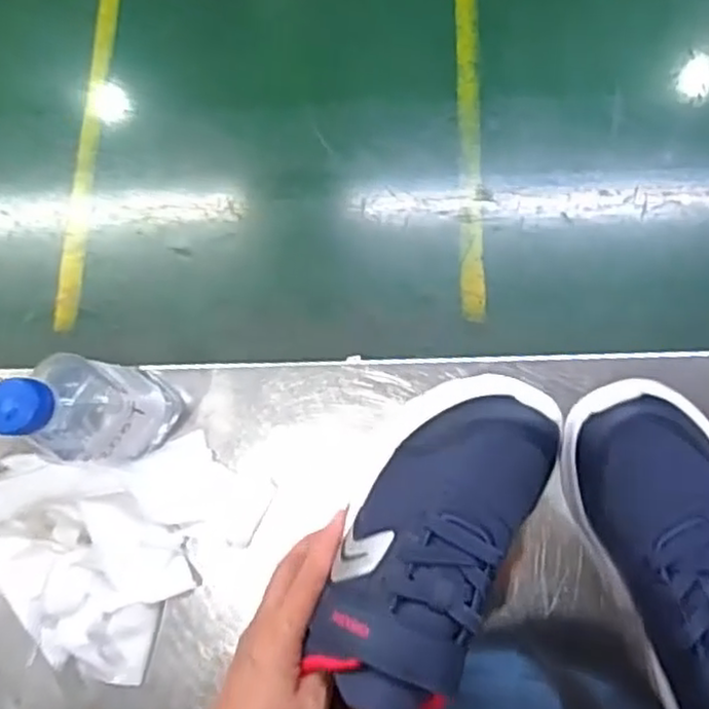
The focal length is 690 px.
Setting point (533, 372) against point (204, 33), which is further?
point (204, 33)

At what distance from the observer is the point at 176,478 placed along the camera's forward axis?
0.553m

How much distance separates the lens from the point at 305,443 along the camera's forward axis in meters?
0.557

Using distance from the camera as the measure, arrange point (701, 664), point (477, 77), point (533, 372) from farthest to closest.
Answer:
point (477, 77)
point (533, 372)
point (701, 664)

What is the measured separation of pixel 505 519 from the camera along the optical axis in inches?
15.64

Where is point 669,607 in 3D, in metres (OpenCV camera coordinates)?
(0.164, 0.129, 0.367)

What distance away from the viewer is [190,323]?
0.615 metres

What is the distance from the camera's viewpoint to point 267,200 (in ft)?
2.019

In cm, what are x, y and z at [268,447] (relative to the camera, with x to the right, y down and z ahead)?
(-6.2, 6.7, 55.9)

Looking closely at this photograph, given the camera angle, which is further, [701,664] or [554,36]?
[554,36]

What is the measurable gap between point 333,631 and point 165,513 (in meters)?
0.199

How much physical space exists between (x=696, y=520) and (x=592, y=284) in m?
0.239

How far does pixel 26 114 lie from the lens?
0.658 metres

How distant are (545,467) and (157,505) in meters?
0.294

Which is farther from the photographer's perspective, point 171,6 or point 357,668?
point 171,6

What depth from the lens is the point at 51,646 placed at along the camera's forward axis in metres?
0.540

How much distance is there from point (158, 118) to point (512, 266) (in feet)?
1.141

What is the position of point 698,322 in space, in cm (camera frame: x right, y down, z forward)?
(28.2, -2.7, 54.2)

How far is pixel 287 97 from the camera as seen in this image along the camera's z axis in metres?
0.614

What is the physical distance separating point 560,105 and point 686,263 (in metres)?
0.175

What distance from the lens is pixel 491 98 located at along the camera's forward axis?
23.02 inches

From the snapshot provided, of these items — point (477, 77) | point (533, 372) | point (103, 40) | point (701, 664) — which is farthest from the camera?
point (103, 40)

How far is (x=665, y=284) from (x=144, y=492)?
0.434 metres
